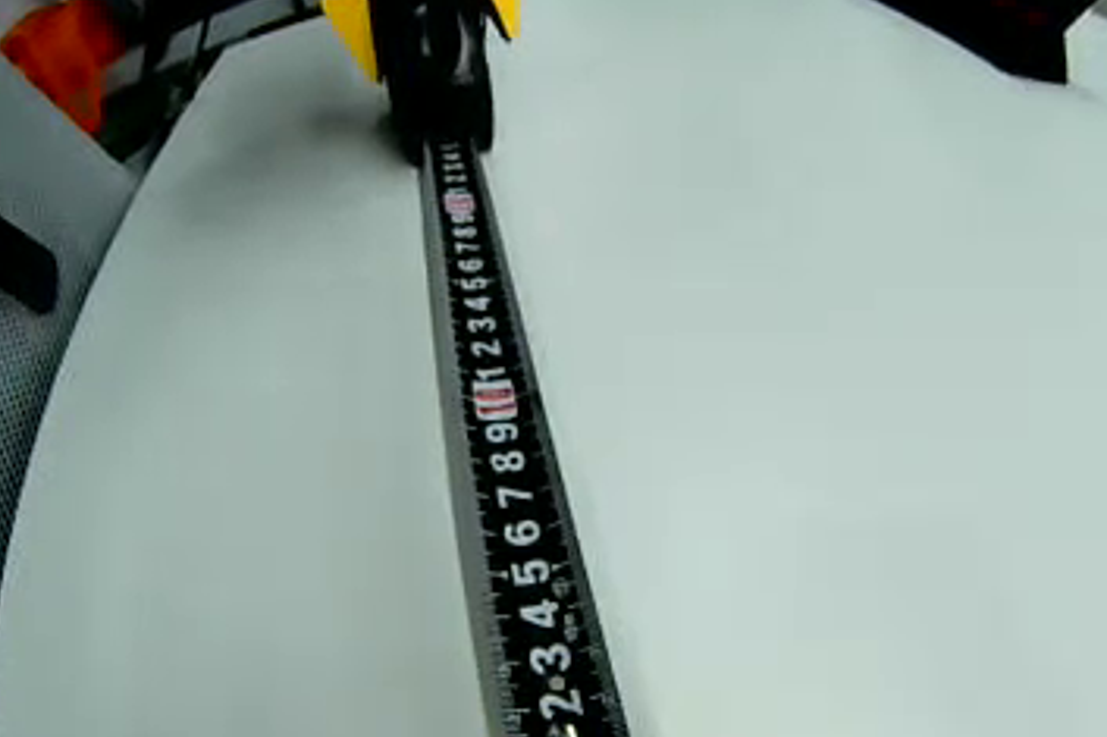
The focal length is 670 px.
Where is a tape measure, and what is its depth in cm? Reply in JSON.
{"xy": [547, 669], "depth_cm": 12.9}
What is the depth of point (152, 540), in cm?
16.7
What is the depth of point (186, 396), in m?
0.201
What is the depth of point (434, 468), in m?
0.178
